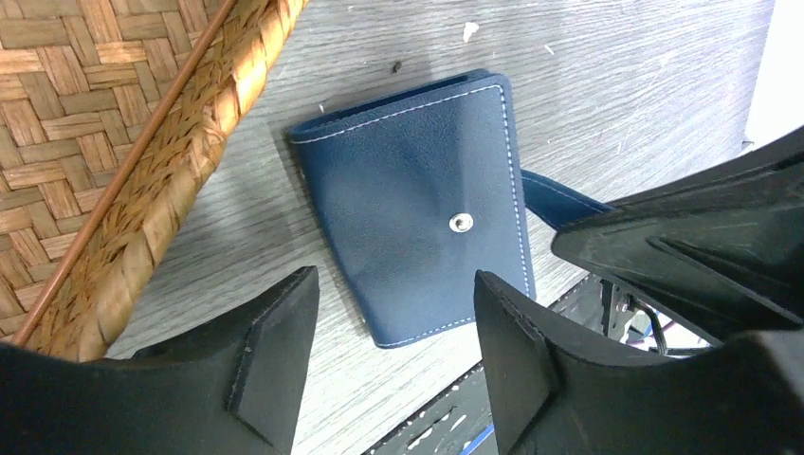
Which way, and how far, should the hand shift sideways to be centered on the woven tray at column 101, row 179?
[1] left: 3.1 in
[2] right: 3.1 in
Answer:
1
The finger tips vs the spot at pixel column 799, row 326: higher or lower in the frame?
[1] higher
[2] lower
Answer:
1
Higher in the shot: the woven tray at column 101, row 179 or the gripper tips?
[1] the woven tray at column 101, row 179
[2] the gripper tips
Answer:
1
